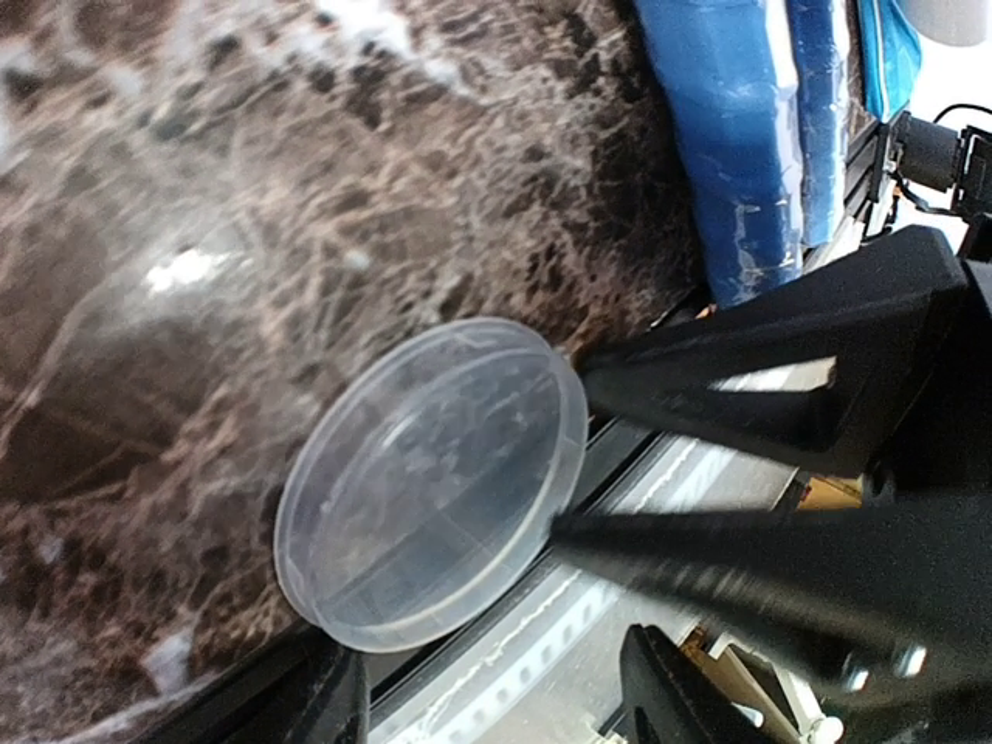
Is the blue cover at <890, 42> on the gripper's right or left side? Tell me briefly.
Hmm, right.

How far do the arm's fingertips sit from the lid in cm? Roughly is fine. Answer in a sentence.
That's about 4 cm.

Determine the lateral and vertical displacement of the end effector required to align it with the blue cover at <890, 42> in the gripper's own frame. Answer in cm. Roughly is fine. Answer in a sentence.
You'd move 21 cm right and 17 cm up.

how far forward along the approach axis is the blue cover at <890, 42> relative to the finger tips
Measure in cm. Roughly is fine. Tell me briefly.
Roughly 18 cm.

